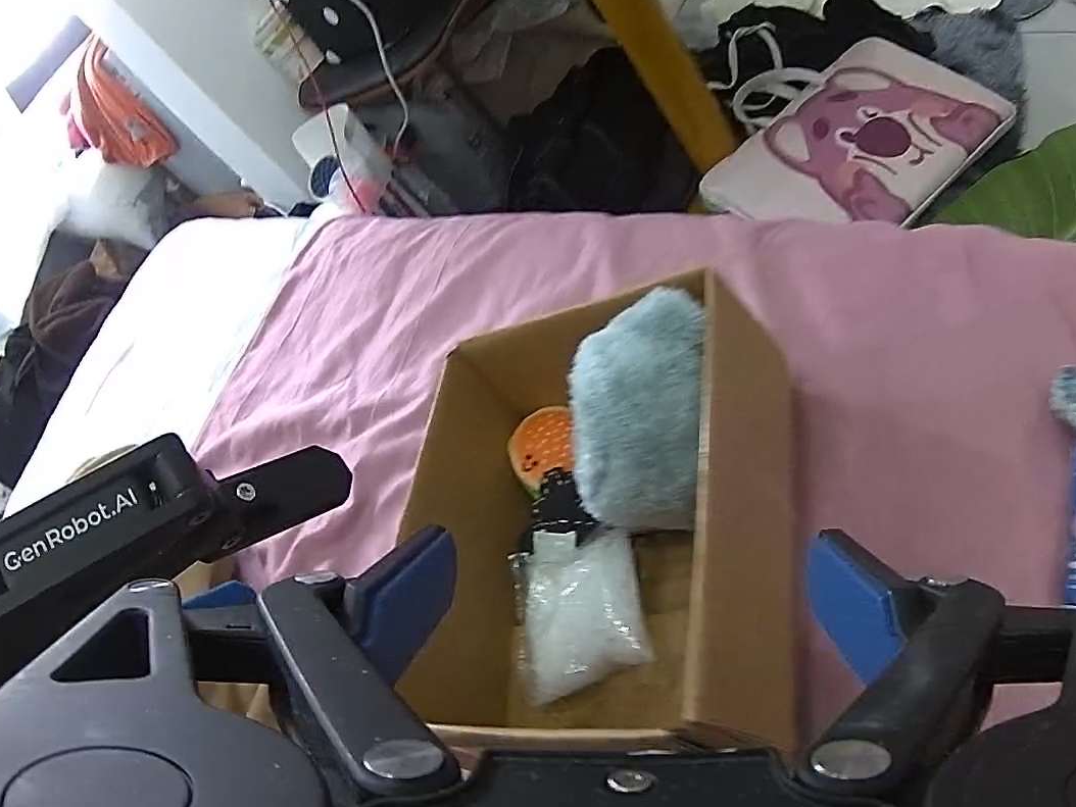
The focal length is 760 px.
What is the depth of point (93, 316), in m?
1.62
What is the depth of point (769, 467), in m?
0.30
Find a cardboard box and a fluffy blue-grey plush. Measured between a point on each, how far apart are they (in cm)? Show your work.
Cardboard box: pixel (718, 588), depth ≈ 23.7 cm
Fluffy blue-grey plush: pixel (638, 371), depth ≈ 29.0 cm
Gap across the image ≈ 7.4 cm
Depth gap = 29.0 - 23.7 = 5.3 cm
Total distance = sqrt(gap across the image^2 + depth gap^2) = sqrt(7.4^2 + 5.3^2) = 9.1 cm
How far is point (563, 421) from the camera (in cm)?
39.2
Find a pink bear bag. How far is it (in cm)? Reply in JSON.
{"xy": [882, 133], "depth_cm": 93.5}
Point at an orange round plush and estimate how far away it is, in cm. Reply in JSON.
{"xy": [542, 446], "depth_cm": 38.8}
